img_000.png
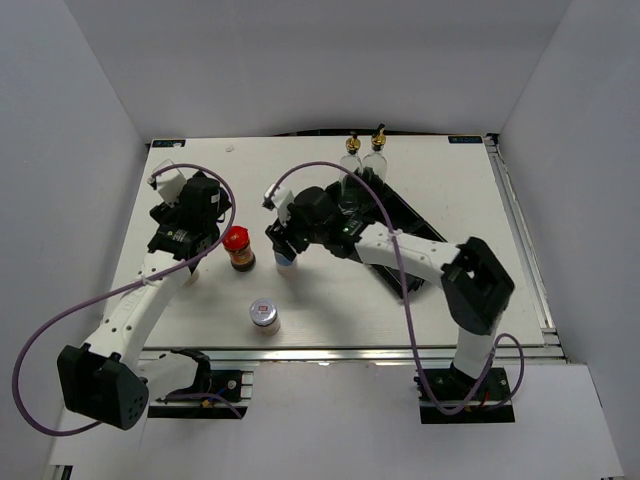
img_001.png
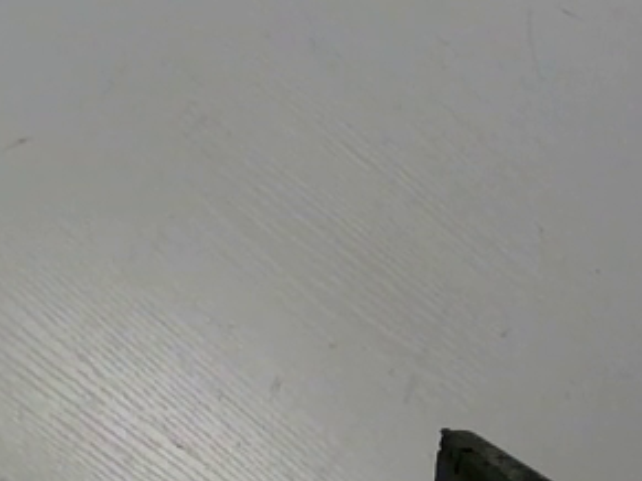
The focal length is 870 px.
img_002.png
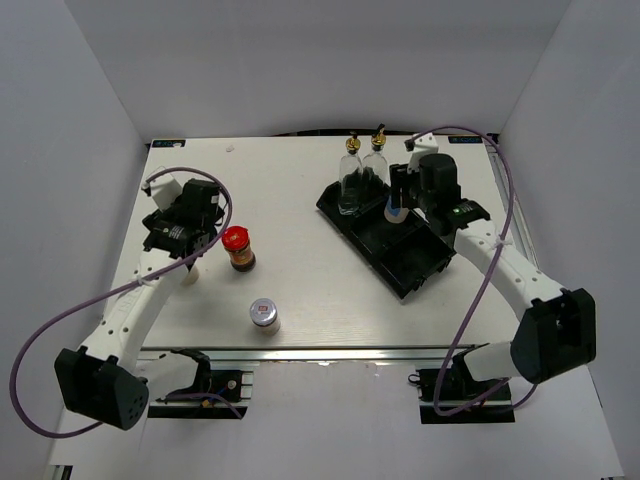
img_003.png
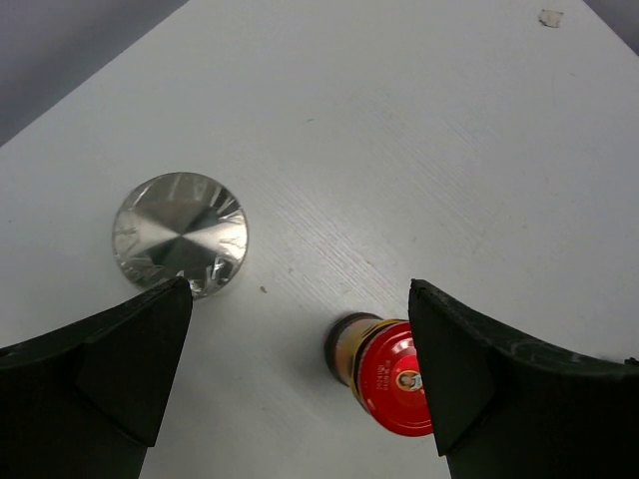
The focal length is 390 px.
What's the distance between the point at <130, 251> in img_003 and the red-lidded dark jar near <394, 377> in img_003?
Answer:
My estimate is 16.0 cm.
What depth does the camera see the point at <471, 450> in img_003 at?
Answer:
Looks like 9.0 cm.
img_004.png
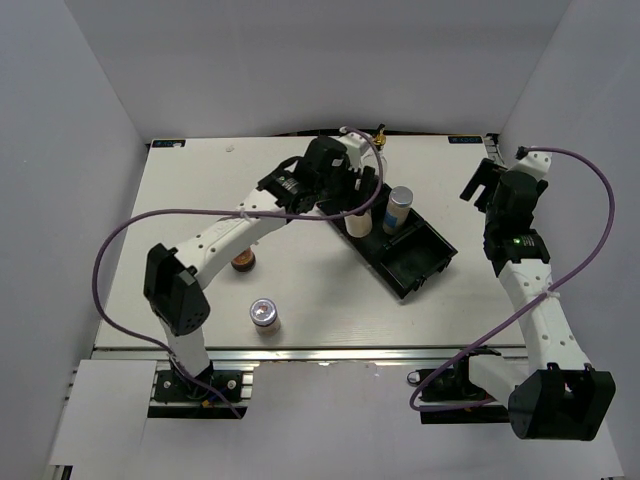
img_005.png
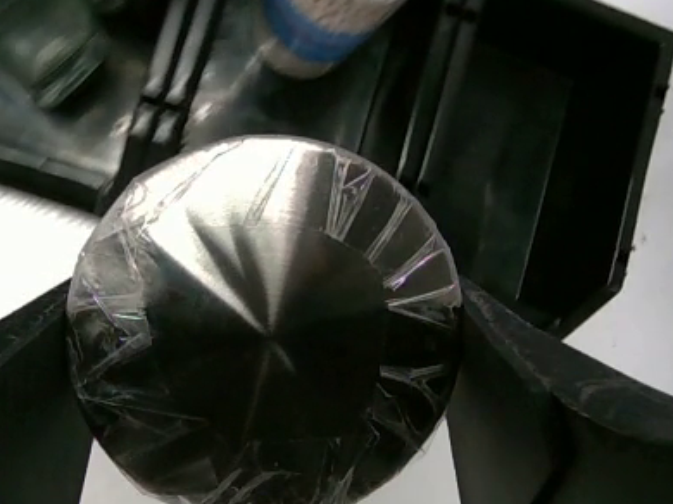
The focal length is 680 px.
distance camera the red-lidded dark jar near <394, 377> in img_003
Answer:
The camera is 22.6 cm from the red-lidded dark jar near <394, 377> in img_003.
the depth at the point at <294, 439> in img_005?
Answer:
It's roughly 11.2 cm from the lens.
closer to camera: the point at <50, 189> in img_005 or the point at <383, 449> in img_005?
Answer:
The point at <383, 449> in img_005 is nearer.
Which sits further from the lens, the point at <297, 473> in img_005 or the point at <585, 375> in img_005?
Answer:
The point at <297, 473> in img_005, it's more distant.
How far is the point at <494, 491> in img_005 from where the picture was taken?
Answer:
10.7 cm.
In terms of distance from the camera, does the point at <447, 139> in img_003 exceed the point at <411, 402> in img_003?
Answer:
yes
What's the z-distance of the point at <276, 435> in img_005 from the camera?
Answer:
It's about 11.1 cm away.
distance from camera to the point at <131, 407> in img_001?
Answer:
35.4 cm from the camera.
